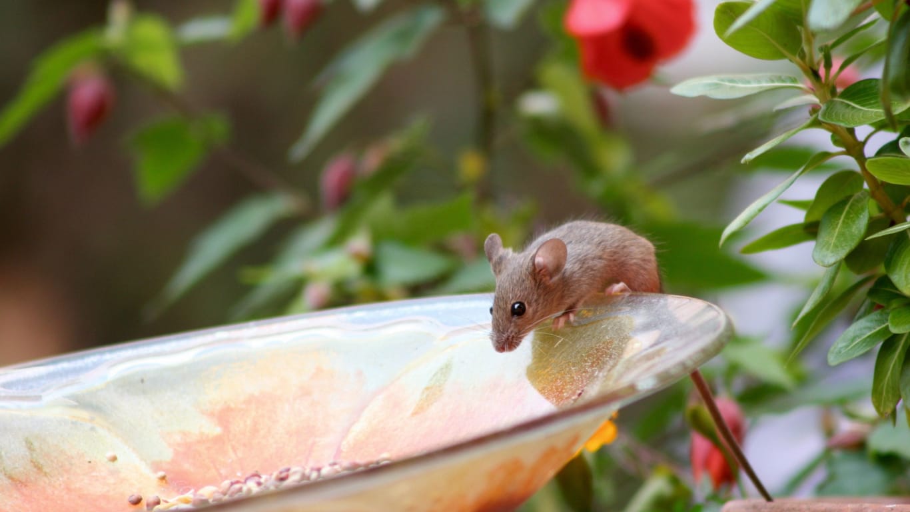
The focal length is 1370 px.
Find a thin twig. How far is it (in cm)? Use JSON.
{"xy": [481, 89], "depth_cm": 75.8}
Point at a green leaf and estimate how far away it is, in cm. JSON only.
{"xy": [365, 69], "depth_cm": 67.4}
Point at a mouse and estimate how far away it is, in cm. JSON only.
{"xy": [563, 275], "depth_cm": 50.0}
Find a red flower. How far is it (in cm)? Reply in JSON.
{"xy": [713, 453], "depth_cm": 52.4}
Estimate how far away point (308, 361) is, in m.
0.502
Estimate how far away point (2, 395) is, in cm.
49.1
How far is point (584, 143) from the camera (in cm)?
79.0
